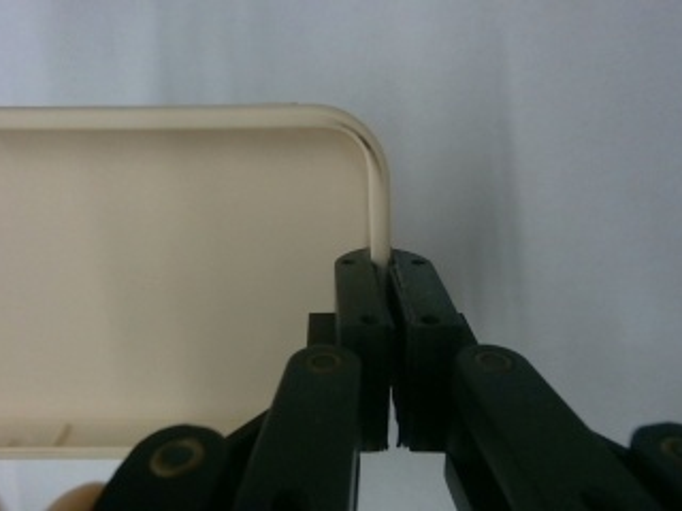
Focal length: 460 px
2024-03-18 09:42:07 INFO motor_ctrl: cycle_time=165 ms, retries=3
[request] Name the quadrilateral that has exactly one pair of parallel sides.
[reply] A trapezoid (trapezium in British English)
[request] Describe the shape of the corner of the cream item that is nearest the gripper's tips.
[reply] The corner is smoothly rounded.
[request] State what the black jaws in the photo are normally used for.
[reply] Gripping and holding objects
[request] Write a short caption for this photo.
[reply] Black gripper holding a cream tray's edge
[request] Between the point at 378,99 and the spot @ 124,288, what's closest to the camera?
[reply] the spot @ 124,288
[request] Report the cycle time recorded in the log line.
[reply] The recorded cycle time is 165 ms.
